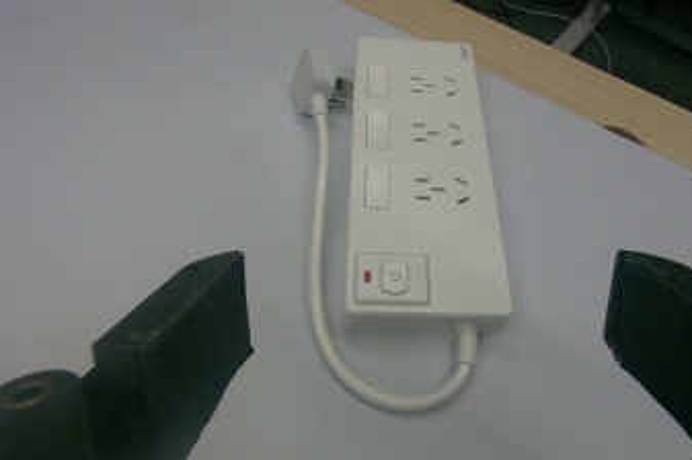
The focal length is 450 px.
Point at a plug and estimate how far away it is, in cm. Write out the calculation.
Position in the image: (315, 79)
Edges: (306, 114), (321, 53)
Span in the image = √((321 − 306)² + (114 − 53)²) = 63 px
Physical span ≈ 4.1 cm
Distance = focal length × physical span ÷ span in the image = 450 × 4.1 ÷ 63 = 29.3 cm
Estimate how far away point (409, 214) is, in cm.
24.7
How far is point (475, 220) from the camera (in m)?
0.249
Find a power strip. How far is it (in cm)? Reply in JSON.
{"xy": [426, 265], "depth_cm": 23.2}
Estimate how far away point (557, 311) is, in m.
0.252
